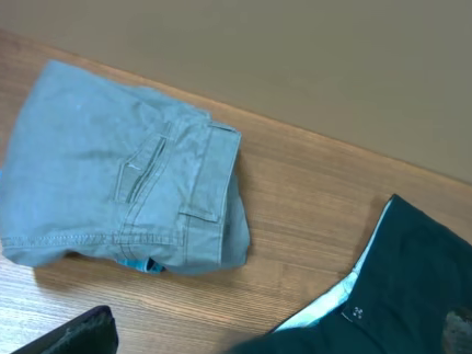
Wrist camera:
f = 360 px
Operator: How far to the left or right of where the gripper is pointing is the cloth at (118, 190), in cm?
Robot: left by 17.9
Operator: Would moving the gripper 43 cm in its pointing direction leave it still before the cloth at (118, 190)? Reply YES or NO.
Robot: NO
